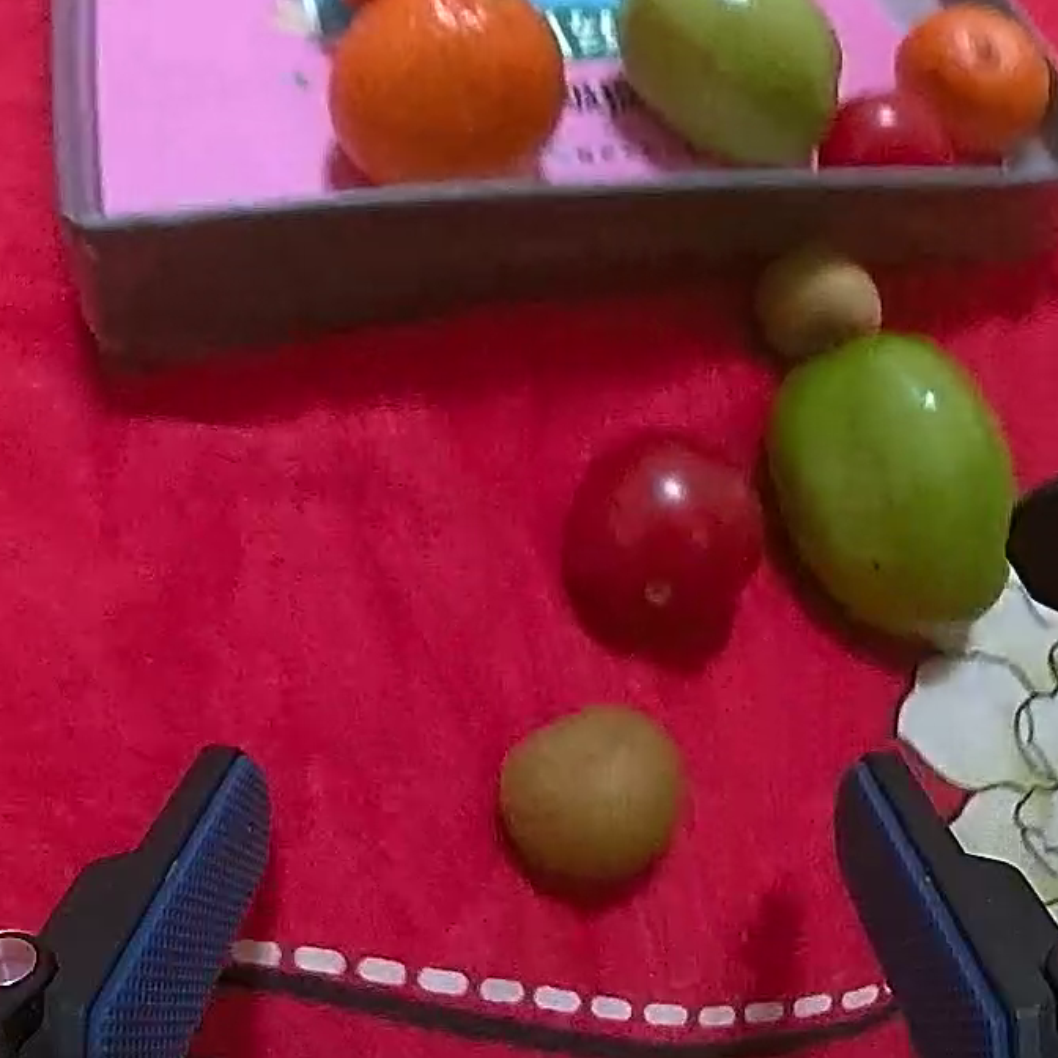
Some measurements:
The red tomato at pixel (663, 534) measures 2.9cm across.
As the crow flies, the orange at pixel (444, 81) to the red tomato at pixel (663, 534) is 8.0cm.
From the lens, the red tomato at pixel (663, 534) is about 14.6cm away.
